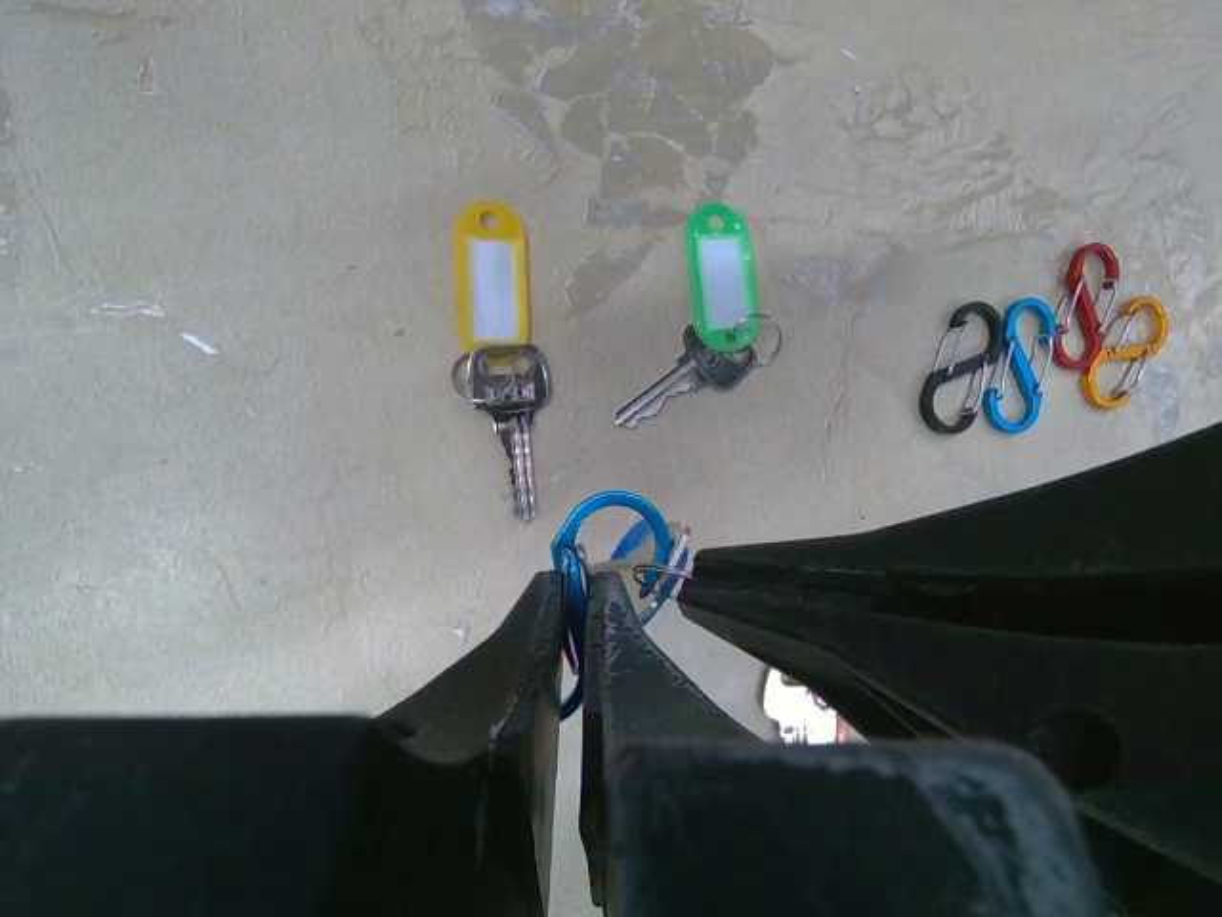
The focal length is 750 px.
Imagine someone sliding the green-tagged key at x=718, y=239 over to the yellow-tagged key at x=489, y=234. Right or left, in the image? left
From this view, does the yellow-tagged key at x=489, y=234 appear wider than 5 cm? no
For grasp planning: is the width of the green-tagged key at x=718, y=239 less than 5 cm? yes
